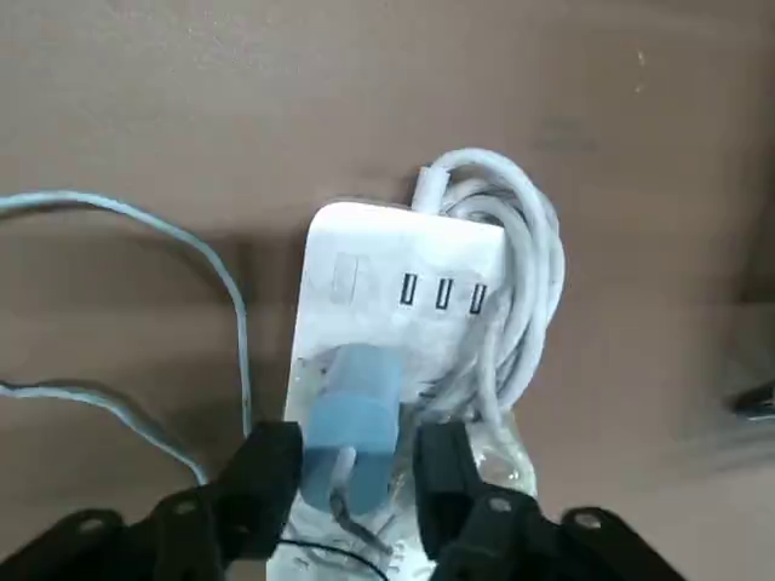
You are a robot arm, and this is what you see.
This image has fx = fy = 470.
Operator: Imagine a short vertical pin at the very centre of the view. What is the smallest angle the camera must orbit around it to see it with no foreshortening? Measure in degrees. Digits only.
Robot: 65
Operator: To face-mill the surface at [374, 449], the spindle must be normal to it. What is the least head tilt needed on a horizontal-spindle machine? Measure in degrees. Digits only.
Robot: 73
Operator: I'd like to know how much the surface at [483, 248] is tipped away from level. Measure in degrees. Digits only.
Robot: 20
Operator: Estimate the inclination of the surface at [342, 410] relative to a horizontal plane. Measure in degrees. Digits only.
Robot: 36
